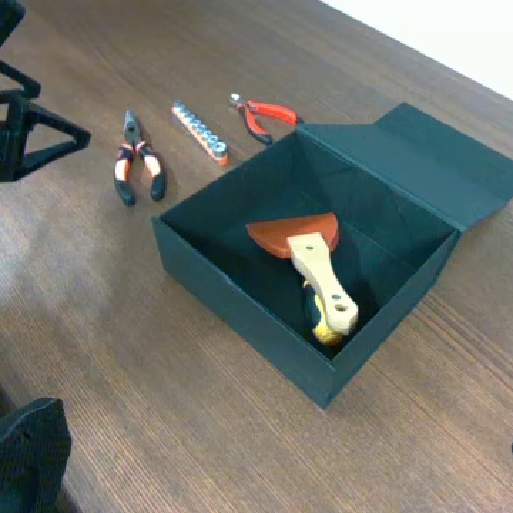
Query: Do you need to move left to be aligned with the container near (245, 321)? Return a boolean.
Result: true
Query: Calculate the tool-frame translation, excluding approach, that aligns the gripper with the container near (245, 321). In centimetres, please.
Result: 3.9 cm left / 13.6 cm down
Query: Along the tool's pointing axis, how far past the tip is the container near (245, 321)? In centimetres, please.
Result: 25.1 cm
